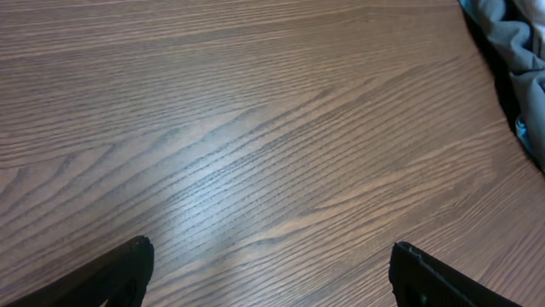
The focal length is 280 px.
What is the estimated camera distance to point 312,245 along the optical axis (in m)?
0.280

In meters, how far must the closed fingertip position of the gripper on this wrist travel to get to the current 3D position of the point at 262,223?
0.174

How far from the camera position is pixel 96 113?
0.775ft

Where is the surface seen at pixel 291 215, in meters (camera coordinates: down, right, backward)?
(0.061, 0.018, -0.278)

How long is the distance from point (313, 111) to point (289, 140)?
0.049 meters

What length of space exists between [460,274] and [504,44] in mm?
516

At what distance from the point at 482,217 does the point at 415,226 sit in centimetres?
12.5

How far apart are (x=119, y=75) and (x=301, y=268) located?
24.8cm

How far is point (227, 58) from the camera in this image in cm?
29.2

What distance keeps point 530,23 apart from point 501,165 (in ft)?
0.728

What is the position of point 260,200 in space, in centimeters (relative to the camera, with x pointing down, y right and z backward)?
(4.5, -1.3, -27.0)

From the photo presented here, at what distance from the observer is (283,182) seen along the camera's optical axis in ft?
0.929

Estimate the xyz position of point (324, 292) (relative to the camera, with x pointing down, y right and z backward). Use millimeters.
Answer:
(137, 51, -273)

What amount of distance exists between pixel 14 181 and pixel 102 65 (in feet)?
0.380

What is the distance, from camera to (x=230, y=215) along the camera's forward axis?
0.843 feet

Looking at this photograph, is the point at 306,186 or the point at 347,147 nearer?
the point at 306,186

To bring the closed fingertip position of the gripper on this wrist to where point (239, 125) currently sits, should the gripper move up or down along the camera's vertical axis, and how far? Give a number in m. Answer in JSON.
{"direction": "up", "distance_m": 0.063}

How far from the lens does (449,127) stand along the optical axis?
39.3cm

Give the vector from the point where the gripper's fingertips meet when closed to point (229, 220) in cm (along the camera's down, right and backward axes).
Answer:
(2.7, -4.0, -16.0)

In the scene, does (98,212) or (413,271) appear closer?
(413,271)

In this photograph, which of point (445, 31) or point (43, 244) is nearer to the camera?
point (43, 244)

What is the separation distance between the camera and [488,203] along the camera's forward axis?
0.387 metres

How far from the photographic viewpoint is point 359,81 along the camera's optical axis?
0.351 m

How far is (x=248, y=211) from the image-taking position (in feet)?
0.865

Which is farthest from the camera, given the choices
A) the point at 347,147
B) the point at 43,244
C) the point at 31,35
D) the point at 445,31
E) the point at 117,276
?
the point at 445,31

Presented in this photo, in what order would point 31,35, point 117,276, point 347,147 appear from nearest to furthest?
point 117,276
point 31,35
point 347,147

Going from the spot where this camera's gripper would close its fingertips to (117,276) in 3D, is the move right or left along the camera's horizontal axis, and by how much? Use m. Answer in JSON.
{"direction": "left", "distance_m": 0.042}
